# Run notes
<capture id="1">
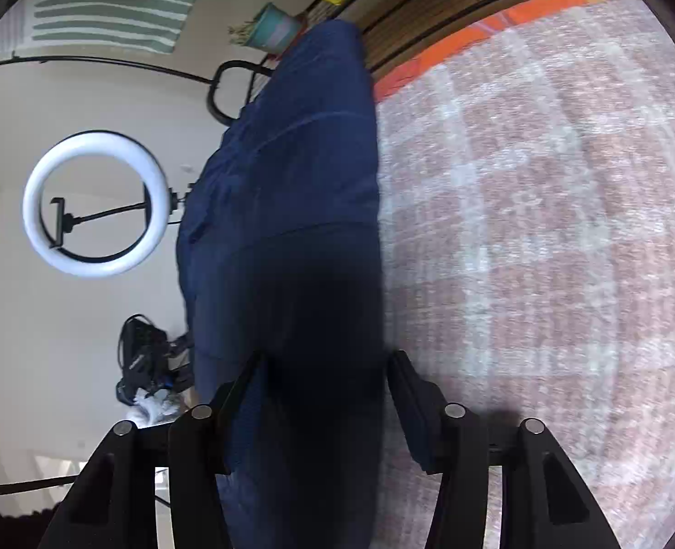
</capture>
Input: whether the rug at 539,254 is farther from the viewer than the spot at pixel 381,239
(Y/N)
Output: N
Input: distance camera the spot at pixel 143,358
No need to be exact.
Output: ~0.30m
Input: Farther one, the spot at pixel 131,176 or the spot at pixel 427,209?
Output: the spot at pixel 131,176
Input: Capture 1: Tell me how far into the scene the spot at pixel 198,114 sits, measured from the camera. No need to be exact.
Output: ~1.18m
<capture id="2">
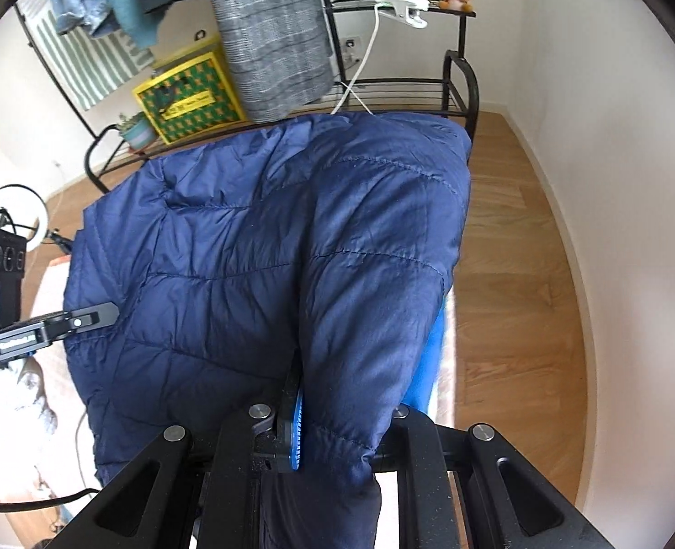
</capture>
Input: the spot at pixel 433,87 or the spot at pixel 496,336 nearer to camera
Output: the spot at pixel 496,336
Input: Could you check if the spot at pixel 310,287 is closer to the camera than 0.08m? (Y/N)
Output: N
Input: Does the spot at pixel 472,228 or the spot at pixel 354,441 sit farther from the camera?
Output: the spot at pixel 472,228
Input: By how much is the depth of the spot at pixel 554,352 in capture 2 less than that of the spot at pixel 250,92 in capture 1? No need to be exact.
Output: 0.19m
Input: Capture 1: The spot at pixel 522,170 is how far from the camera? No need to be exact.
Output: ~0.07m
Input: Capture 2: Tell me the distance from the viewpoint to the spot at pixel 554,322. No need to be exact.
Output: ~0.61m
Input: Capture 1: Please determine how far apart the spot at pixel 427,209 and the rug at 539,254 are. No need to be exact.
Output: ~0.05m
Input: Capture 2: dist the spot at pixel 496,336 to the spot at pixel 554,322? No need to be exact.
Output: ~0.21m
